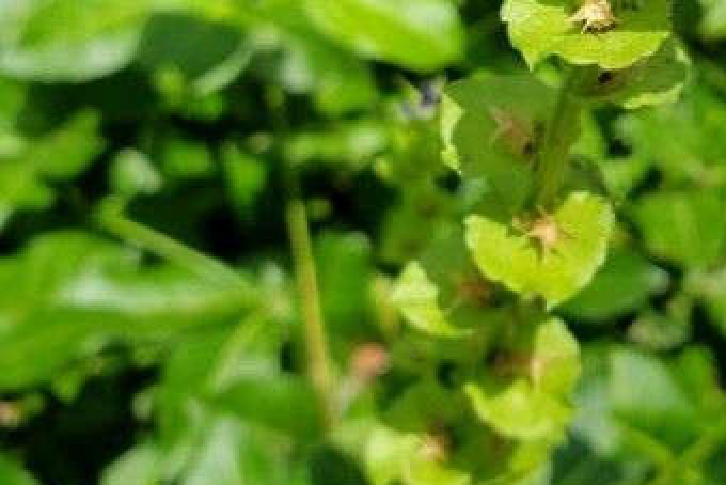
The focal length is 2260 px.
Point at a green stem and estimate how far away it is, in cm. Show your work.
Position in the image: (306, 272)
Edges: (272, 88), (327, 430)
Apparent span = √((327 − 272)² + (430 − 88)²) = 346 px
Actual span ≈ 4.4 cm
Distance = focal length × actual span ÷ apparent span = 2260 × 4.4 ÷ 346 = 28.7 cm
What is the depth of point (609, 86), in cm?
19.4
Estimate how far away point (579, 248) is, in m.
0.201
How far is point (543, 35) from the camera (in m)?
0.185
